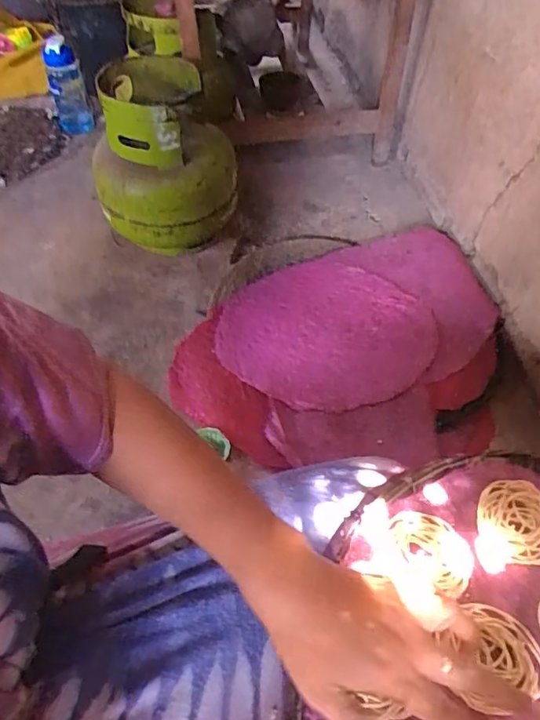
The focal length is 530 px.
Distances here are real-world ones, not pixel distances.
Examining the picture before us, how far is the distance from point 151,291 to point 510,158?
62.7cm

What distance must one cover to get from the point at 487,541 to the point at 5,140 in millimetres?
1240

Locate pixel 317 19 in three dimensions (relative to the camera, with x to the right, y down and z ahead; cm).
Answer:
(13.3, -95.4, 148.0)

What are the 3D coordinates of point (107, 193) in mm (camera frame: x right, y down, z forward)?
(-269, -275, 874)

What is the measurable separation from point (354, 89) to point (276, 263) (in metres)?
0.66

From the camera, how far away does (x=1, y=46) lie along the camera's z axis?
4.432ft

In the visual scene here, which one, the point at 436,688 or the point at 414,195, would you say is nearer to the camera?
the point at 436,688

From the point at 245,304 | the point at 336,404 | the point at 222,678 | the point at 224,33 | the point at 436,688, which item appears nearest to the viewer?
the point at 436,688

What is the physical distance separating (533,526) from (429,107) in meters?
0.92

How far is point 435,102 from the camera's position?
1052mm

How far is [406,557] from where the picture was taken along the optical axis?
41.4 centimetres

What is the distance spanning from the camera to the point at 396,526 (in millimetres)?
428

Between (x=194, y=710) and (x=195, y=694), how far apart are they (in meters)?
0.01

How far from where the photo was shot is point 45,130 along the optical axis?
119.7cm

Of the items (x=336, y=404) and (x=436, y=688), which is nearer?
(x=436, y=688)

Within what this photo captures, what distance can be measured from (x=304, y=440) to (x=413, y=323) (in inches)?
11.48

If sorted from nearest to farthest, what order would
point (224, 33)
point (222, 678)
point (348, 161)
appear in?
1. point (222, 678)
2. point (224, 33)
3. point (348, 161)

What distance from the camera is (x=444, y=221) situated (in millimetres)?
1047

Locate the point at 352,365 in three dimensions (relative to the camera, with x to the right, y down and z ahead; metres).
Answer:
(0.130, 0.009, 0.834)

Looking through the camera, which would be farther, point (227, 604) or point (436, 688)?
point (227, 604)

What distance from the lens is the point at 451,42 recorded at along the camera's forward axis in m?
0.97

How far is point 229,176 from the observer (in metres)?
0.87

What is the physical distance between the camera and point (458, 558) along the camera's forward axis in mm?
416
